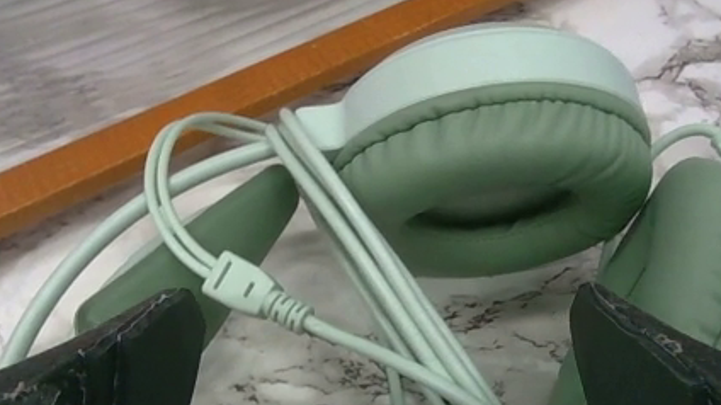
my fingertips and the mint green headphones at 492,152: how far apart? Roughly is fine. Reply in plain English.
56 millimetres from the fingertips.

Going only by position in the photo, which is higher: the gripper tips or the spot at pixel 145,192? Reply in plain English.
The spot at pixel 145,192 is higher in the photo.

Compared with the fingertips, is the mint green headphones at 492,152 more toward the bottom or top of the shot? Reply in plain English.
The mint green headphones at 492,152 is nearer the top of the shot than the fingertips.

